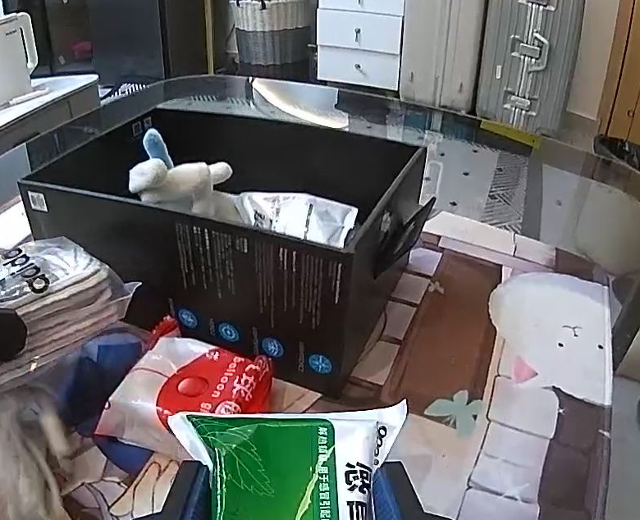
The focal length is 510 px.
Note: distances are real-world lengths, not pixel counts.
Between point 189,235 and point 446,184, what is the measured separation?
0.273 meters

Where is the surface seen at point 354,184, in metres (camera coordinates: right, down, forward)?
(0.019, -0.043, 0.282)

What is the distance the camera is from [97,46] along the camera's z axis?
2.293 meters

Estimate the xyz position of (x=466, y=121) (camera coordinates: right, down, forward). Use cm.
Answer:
(17.3, -16.9, 57.1)

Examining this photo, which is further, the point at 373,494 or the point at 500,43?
the point at 500,43

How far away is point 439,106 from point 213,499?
1.964m

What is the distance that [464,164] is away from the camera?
0.455m

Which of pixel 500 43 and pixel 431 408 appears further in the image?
pixel 500 43

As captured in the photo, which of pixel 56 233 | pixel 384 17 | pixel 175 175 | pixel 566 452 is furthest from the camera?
pixel 384 17

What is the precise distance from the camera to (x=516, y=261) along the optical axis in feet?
1.016

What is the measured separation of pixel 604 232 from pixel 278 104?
388mm

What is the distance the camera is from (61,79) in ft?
3.738

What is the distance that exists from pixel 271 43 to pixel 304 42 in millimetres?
151

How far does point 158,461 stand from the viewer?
0.577 feet

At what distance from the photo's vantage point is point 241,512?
0.326ft

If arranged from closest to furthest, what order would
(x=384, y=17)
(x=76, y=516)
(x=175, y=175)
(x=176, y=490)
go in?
(x=176, y=490) → (x=76, y=516) → (x=175, y=175) → (x=384, y=17)

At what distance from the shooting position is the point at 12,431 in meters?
0.158

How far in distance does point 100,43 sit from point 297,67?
3.467 feet

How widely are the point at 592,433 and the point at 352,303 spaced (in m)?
0.129

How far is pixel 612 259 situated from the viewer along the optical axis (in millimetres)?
334

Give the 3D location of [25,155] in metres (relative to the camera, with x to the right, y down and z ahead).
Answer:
(-0.305, -0.124, 0.461)

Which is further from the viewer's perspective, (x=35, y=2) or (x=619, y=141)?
(x=35, y=2)

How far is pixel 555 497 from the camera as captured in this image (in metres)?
0.169
